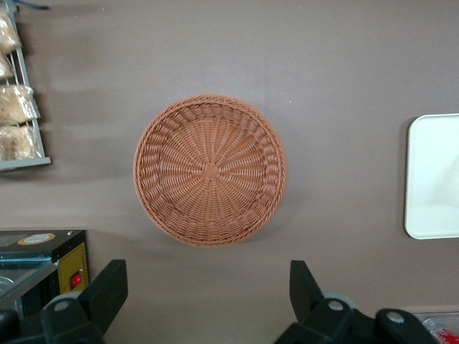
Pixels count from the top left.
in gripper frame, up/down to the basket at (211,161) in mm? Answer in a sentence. That's 13 millimeters up, gripper frame.
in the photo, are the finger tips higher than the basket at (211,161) No.
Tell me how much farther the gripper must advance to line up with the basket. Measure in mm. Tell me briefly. About 413 millimeters along the axis.
